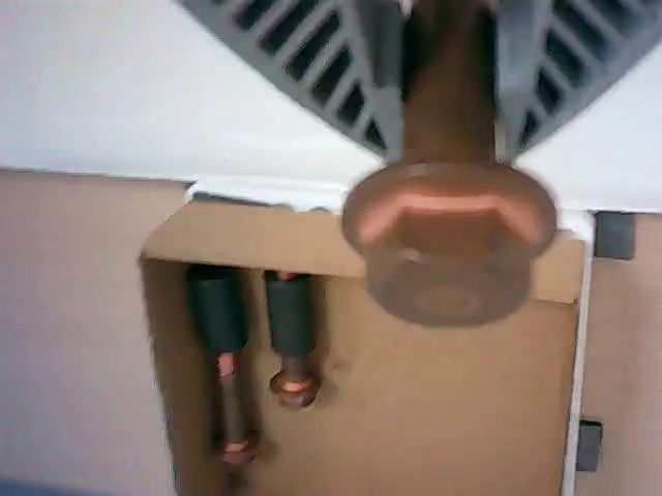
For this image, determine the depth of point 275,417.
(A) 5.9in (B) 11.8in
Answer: B
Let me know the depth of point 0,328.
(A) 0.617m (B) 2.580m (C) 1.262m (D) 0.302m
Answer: D
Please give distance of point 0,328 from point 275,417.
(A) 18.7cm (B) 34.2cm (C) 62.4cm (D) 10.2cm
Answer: A
